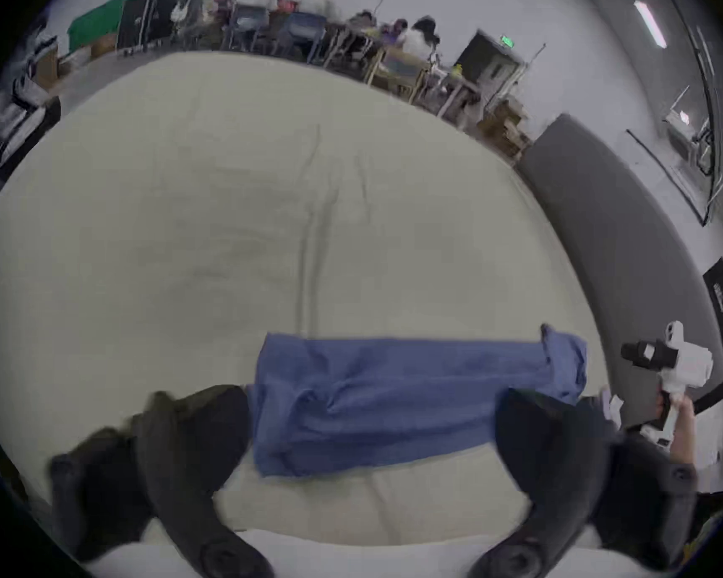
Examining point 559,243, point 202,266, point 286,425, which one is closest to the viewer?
point 286,425

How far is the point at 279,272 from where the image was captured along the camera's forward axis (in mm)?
264

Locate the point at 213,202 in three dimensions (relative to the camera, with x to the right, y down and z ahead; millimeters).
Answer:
(-198, -111, 265)

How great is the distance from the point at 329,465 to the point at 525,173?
1480 millimetres

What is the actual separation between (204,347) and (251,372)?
5.2 cm

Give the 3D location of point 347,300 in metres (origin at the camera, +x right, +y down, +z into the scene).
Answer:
(-0.017, 0.014, 0.282)

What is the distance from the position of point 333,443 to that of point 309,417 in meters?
0.036

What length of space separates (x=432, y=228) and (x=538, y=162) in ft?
3.619

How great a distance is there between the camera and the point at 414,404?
247 millimetres

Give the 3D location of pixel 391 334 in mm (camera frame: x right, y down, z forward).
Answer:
(36, 55, 286)

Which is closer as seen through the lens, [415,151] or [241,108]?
[241,108]

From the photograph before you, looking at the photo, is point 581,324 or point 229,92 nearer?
point 229,92

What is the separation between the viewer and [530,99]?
3.715m

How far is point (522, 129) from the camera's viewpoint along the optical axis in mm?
4230

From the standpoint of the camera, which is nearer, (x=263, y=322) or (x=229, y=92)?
(x=263, y=322)

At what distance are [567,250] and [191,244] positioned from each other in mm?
1210

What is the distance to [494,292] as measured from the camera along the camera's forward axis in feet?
1.363

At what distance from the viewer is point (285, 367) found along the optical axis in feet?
0.702

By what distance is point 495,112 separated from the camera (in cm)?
402.6

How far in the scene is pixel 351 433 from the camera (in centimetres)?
20.8

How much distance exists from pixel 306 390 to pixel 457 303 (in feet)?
0.862

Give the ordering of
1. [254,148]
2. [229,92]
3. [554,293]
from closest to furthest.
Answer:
[254,148] → [229,92] → [554,293]

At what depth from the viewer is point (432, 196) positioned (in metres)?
0.488
